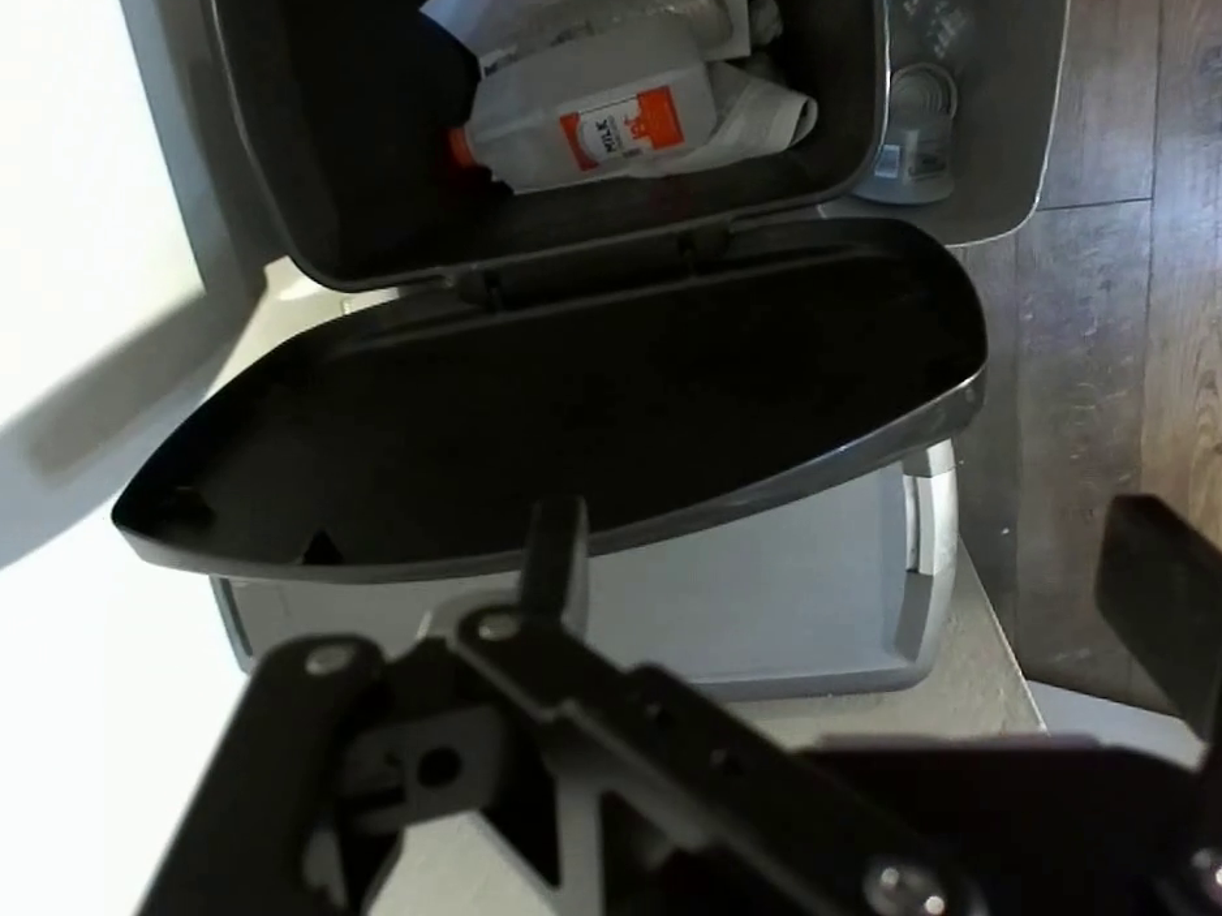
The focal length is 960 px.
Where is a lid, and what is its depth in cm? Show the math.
Location: (693, 396)
Endpoints: (119, 499), (983, 331)
Size in the image = √((983 - 119)² + (499 - 331)²) = 880 px
True size ≈ 39.7 cm
Distance = focal length · true size / size in the image = 960 · 39.7 / 880 = 43.3 cm
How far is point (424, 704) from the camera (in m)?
0.11
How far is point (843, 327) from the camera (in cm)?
50.2
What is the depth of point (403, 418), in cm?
52.5
